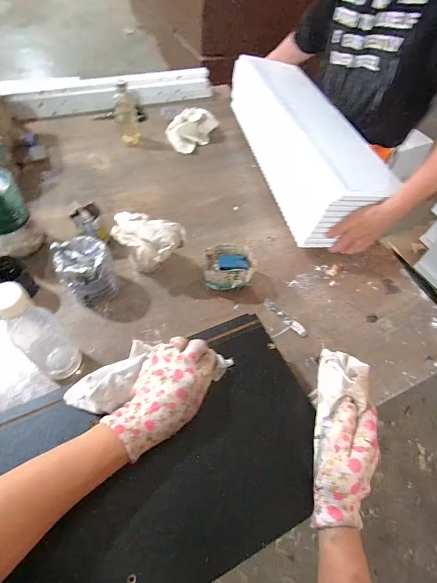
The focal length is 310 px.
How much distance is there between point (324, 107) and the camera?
84.9 cm

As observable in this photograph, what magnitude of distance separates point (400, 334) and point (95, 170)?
87.9 centimetres

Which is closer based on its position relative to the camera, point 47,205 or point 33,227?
point 33,227

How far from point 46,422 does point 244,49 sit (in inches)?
99.21

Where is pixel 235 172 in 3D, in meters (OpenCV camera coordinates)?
(0.050, -0.360, 0.925)

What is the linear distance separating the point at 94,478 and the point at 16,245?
52.2 centimetres

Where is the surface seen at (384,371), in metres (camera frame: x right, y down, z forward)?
(0.315, 0.153, 0.583)

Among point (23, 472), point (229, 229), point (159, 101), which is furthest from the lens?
point (159, 101)

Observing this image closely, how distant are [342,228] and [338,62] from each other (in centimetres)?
44.7

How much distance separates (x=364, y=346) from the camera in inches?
24.02

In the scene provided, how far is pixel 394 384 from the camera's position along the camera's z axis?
1.878ft

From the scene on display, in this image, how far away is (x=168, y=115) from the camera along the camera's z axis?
3.563ft

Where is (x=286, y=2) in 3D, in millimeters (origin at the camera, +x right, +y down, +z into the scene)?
(403, -1711, 1818)

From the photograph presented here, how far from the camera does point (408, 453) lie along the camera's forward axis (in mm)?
1338

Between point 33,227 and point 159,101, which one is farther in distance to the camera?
point 159,101

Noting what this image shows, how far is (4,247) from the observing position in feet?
2.044

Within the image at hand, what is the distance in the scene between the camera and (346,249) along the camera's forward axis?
0.697 meters

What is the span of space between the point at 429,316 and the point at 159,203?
0.701 m

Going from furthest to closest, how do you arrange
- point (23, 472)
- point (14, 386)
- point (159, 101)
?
point (159, 101) > point (14, 386) > point (23, 472)

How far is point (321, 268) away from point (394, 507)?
1.135 m

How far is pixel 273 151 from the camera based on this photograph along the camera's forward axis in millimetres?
823

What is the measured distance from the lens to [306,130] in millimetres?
835

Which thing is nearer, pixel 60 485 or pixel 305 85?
pixel 60 485
